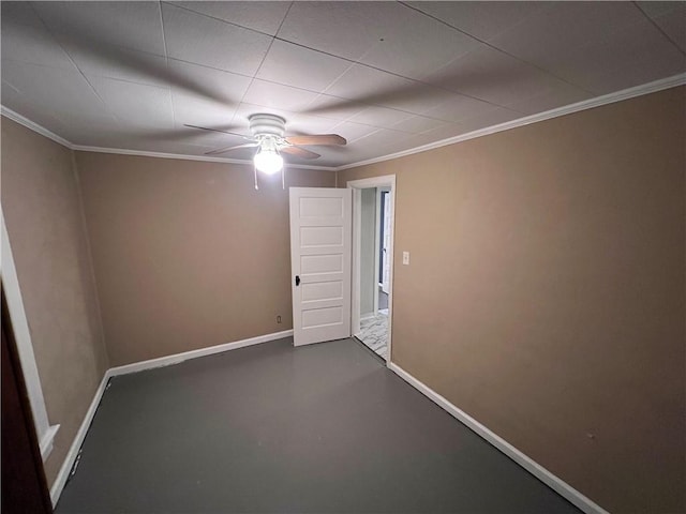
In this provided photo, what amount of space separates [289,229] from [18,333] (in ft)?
7.98

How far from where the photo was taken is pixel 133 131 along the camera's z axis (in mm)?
2082

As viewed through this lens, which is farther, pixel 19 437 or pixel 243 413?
pixel 243 413

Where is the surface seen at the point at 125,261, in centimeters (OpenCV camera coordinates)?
(-221, 5, 287)

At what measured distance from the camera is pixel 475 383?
2.26m

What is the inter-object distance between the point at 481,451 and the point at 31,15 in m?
3.16

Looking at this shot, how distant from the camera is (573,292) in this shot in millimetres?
1649

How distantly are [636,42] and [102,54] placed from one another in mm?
1910

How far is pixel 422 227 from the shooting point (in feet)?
8.63

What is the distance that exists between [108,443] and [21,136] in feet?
7.19

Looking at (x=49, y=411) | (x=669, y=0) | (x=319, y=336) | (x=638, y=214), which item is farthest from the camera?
(x=319, y=336)

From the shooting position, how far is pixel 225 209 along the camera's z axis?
10.7 feet

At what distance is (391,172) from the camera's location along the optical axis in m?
2.92

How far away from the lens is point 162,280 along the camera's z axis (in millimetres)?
3045

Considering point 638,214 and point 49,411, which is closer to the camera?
point 638,214

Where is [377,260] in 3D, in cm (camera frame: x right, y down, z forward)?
(57, 6, 462)

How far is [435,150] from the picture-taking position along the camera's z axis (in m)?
2.42

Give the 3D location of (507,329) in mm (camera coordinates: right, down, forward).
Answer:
(1173, 516, 2010)

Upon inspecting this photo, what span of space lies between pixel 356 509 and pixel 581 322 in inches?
67.2

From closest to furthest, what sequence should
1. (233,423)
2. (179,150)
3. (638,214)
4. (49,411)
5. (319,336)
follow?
(638,214), (49,411), (233,423), (179,150), (319,336)

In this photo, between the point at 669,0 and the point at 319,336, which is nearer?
the point at 669,0

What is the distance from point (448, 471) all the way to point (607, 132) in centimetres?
225

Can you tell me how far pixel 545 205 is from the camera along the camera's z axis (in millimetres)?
1737
